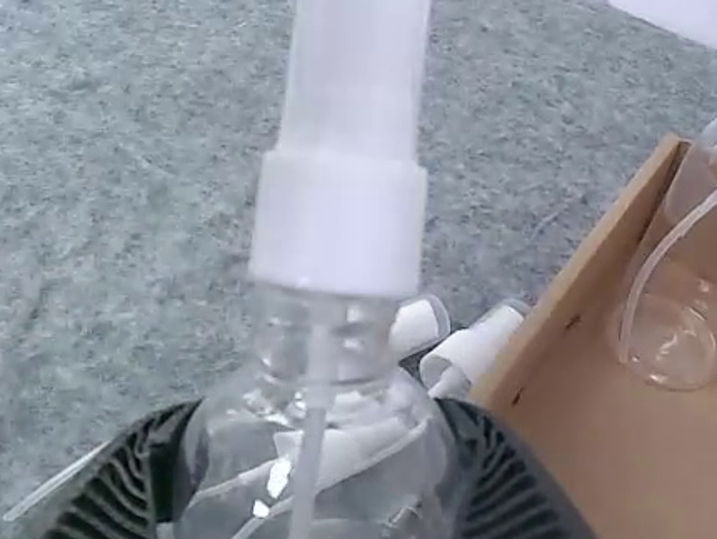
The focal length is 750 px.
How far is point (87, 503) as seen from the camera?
9.6 cm

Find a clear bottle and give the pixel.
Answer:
(310, 526)

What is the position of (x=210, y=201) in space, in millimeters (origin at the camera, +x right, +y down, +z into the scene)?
(-55, -26, 281)

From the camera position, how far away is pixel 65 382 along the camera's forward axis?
0.23m

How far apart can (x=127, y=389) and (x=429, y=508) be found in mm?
153

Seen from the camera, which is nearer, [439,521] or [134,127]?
[439,521]

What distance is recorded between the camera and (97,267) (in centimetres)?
26.0

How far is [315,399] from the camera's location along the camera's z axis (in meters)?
0.10

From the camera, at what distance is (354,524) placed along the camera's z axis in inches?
4.03

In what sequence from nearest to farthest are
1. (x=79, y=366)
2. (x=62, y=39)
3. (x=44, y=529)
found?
(x=44, y=529) < (x=79, y=366) < (x=62, y=39)

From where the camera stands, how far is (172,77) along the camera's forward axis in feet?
1.05

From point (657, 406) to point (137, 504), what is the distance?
220mm

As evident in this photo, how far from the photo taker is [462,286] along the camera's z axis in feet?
0.99

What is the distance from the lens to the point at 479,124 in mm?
354

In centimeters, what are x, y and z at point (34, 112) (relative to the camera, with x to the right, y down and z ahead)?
(-13.1, -6.3, 30.3)

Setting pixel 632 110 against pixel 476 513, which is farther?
pixel 632 110
